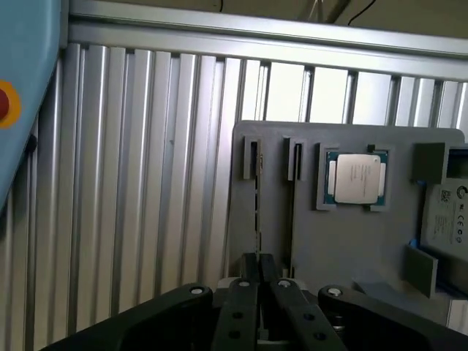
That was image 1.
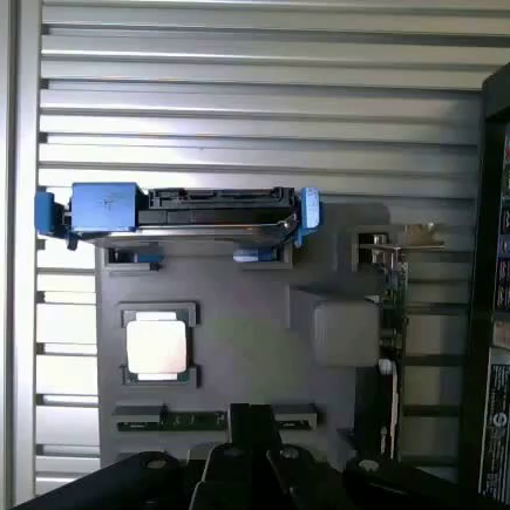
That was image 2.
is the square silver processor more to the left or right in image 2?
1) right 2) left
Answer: 2) left
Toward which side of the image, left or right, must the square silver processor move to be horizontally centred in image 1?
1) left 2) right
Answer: 1) left
